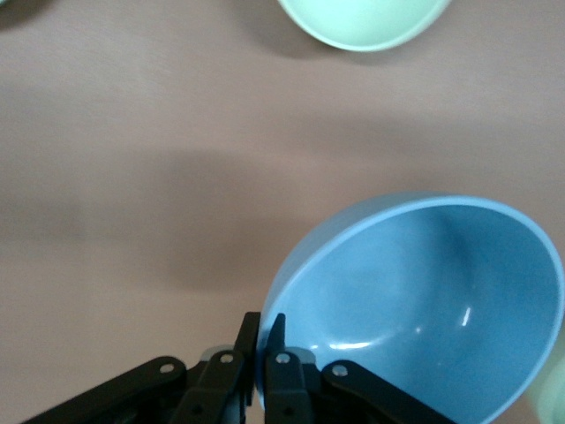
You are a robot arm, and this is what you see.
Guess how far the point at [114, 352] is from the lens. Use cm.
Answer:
36.1 cm
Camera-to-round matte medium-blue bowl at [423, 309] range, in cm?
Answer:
18.4 cm
